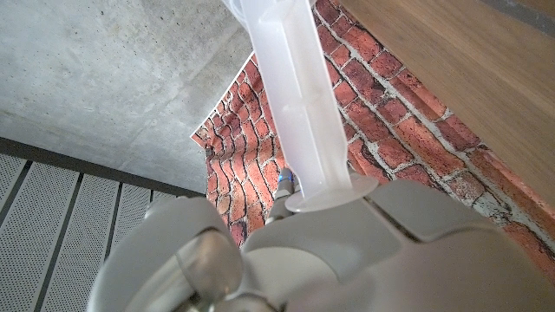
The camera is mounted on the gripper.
The spot at pixel <441, 89> — depth, in centimetres?
approx. 44.3 cm

Let me know the depth of the spot at pixel <65, 77>. In centimetres, please.
approx. 81.1 cm

In terms of distance from the camera, by what margin does the spot at pixel <114, 187> exceed the spot at pixel <495, 59>, in centimetres?
approx. 95.4 cm

